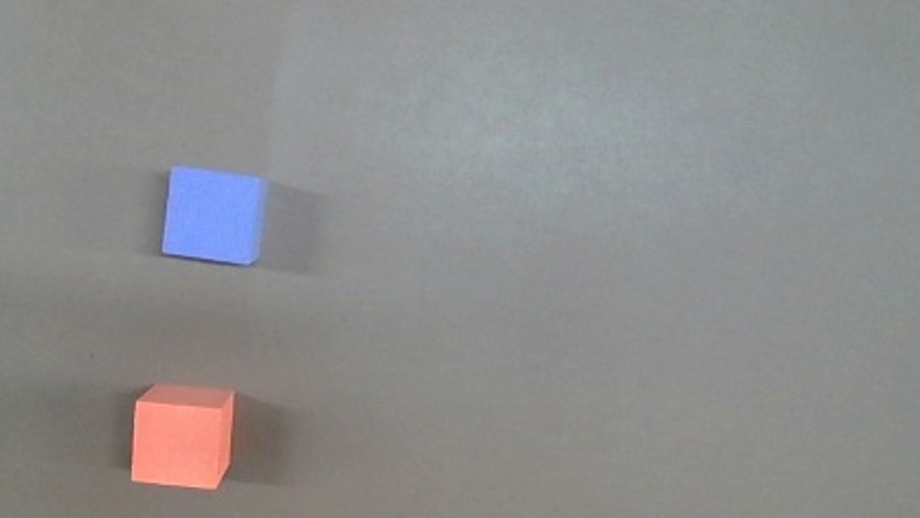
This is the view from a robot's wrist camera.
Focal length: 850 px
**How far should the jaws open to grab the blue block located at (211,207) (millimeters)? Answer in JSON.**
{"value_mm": 64}

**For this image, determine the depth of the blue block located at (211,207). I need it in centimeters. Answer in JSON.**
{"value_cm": 57.8}

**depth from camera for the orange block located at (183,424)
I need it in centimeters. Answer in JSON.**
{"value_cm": 60.3}

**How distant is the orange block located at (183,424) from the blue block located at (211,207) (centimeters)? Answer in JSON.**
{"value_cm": 15.5}

